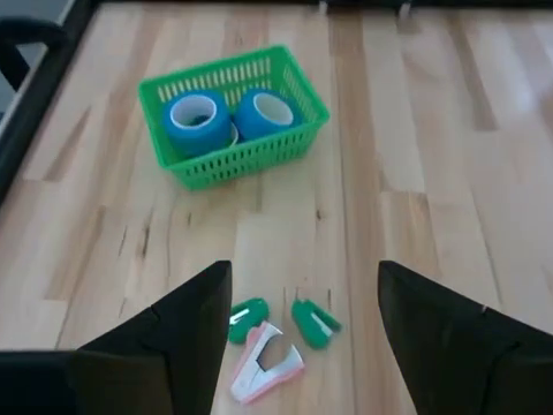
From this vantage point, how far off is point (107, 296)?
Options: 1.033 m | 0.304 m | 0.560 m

0.304 m

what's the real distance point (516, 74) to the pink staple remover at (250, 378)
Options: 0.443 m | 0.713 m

0.443 m

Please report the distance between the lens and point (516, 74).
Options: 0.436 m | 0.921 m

0.436 m

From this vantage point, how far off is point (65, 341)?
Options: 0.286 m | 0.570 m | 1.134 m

0.286 m

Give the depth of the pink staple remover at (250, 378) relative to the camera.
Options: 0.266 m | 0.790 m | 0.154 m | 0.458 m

0.266 m

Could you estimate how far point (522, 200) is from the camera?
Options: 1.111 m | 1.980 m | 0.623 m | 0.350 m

0.350 m

